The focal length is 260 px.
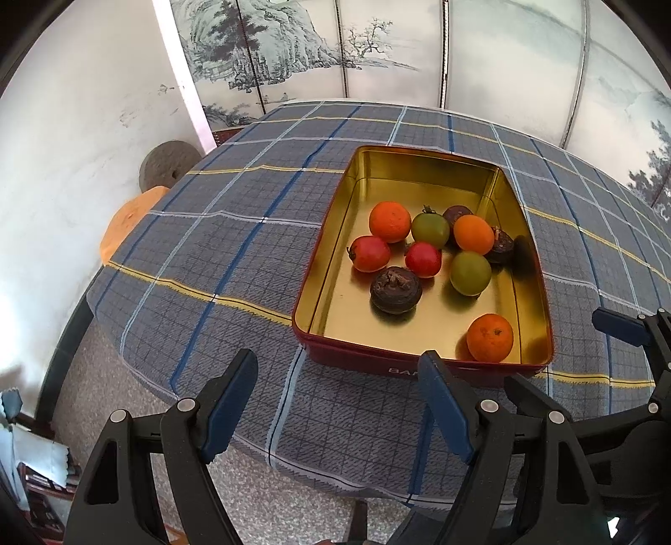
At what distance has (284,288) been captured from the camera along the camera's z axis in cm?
22.7

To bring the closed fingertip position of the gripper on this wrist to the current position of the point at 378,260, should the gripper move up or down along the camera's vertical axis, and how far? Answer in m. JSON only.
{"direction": "up", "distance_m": 0.053}

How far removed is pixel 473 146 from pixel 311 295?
0.402 metres

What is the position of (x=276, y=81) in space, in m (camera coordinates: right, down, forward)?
(-0.308, -1.037, 1.000)

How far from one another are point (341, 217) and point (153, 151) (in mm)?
1502

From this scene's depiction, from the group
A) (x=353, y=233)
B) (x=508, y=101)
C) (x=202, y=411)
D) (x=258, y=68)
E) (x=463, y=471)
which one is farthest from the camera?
(x=258, y=68)

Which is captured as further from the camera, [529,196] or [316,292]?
[529,196]

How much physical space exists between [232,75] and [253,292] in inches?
58.37

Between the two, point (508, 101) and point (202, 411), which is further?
point (508, 101)

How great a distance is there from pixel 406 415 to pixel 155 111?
5.978 feet

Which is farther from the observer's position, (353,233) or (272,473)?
(272,473)

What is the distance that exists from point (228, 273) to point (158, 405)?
91.0 cm

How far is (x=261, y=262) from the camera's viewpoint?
0.245 meters

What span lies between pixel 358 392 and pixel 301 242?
15.5 centimetres

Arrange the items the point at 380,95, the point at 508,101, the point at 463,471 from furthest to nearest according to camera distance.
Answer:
the point at 380,95 → the point at 508,101 → the point at 463,471

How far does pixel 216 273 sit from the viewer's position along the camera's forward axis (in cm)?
24.7

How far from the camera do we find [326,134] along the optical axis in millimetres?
406

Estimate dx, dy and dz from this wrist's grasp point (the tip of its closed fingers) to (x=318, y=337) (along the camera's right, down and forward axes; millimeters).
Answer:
(-10, -4, 16)

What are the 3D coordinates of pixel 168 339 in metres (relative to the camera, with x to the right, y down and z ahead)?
(-0.163, 0.055, 0.207)

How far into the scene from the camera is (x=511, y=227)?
0.692ft

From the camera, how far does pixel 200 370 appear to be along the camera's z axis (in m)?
0.187

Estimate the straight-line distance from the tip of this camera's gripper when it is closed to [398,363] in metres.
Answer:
0.040

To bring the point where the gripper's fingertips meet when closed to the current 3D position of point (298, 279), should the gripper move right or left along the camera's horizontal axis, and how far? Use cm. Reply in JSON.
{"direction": "left", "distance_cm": 3.4}

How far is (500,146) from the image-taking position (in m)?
0.366

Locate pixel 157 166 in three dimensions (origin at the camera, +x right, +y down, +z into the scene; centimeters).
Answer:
(-104.4, -68.4, 112.0)

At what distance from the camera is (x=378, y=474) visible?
130mm

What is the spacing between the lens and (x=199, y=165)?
40.7 cm
